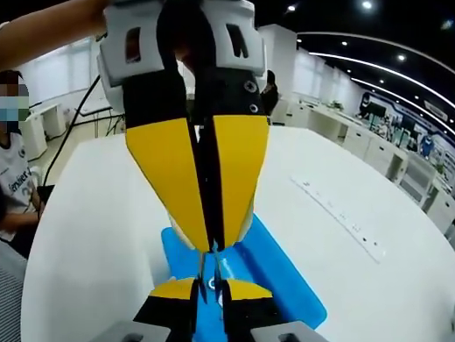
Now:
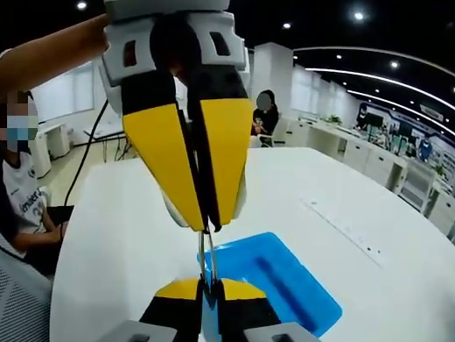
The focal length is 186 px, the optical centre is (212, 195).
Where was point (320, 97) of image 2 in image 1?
[323, 82]
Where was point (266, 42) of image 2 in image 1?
[270, 24]
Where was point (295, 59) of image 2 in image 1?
[299, 42]
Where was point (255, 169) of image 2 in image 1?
hidden
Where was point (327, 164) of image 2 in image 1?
[325, 146]
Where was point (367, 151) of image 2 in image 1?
[367, 139]
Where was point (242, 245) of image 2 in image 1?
hidden
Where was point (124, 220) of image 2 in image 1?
[100, 195]
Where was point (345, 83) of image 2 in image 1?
[349, 71]
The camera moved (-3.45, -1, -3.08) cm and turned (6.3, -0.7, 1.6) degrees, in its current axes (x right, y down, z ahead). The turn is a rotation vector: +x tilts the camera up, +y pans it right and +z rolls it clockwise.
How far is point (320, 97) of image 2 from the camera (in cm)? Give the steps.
In image 1: (323, 82)
Lens distortion: too large to triangulate
Depth ≈ 438.4 cm
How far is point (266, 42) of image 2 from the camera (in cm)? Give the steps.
In image 1: (270, 24)
Lens distortion: too large to triangulate
Depth ≈ 309.2 cm
